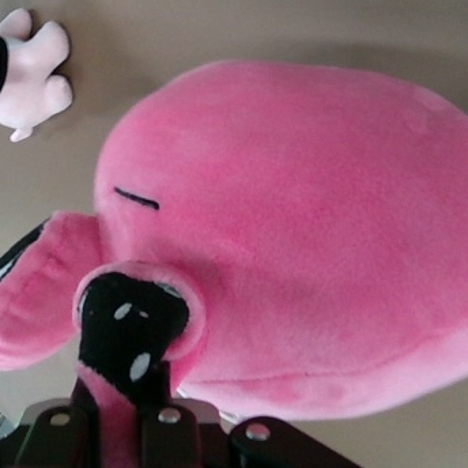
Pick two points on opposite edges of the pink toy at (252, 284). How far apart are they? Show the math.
Real size ≈ 13.1 cm
Opposite edges: (176, 81), (302, 418)
Size in pixels = √((302 − 176)² + (418 − 81)²) = 360 px
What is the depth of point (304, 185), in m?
0.17
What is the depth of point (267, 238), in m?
0.16
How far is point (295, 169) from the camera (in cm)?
16.8
